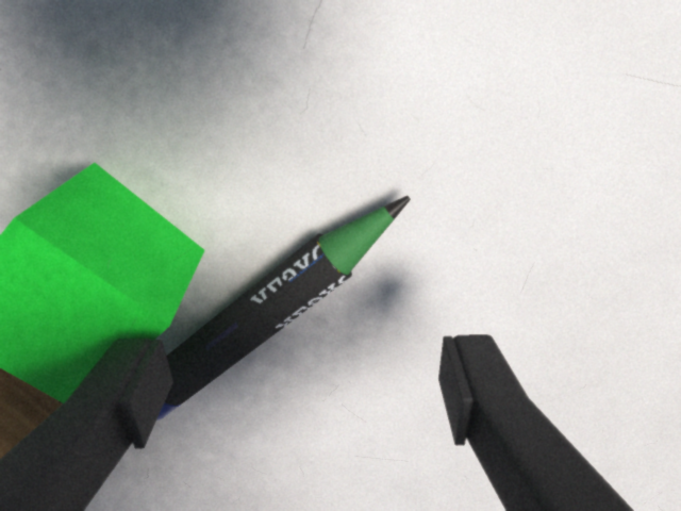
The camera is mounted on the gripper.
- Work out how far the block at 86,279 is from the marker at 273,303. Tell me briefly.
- That's roughly 2.0 in.
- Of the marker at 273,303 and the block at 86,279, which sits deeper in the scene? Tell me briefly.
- Probably the marker.
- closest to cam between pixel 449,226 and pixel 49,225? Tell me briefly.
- That's pixel 49,225.
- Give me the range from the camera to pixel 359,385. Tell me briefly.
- 6.9 in or so.
